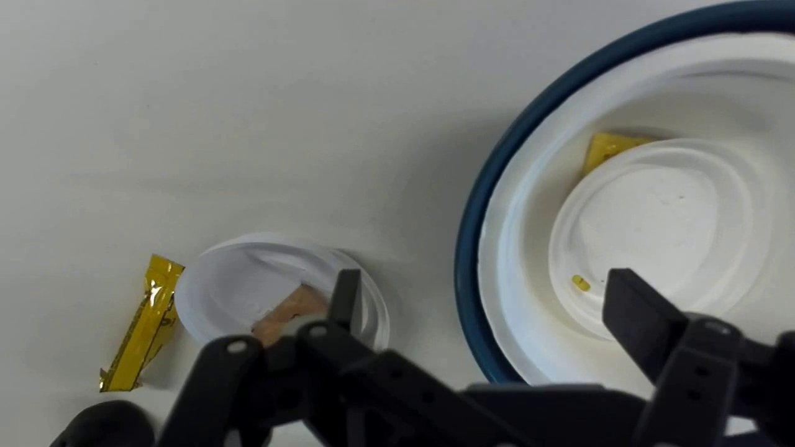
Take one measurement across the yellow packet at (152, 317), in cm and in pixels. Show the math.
Real span ≈ 8.9 cm
Endpoints: (120, 391), (176, 263)
Span in the image = √((176 - 120)² + (391 - 263)²) = 140 px
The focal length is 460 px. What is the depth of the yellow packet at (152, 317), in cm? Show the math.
Distance = focal length · real span / span in the image = 460 · 8.9 / 140 = 29.2 cm
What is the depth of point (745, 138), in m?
0.184
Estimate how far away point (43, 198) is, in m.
0.268
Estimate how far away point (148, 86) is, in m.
0.236
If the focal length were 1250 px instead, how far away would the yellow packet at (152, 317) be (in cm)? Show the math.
Distance = focal length · real span / span in the image = 1250 · 8.9 / 140 = 79.5 cm
